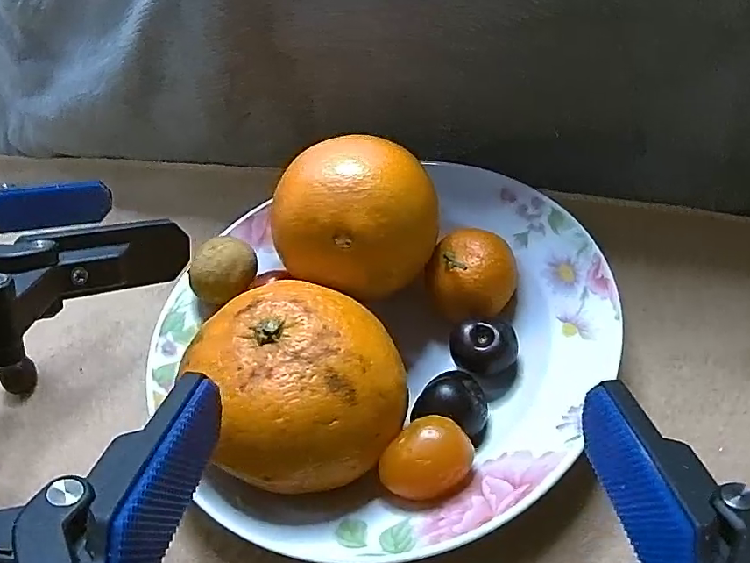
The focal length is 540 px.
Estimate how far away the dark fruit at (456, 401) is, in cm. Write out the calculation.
True size ≈ 2.2 cm
Edges: (422, 390), (487, 411)
Apparent size = sqrt((487 - 422)^2 + (411 - 390)^2) = 68 px
Depth = focal length * true size / apparent size = 540 * 2.2 / 68 = 17.5 cm
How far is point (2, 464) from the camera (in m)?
0.192
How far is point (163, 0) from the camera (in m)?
0.226
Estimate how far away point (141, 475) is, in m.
0.074
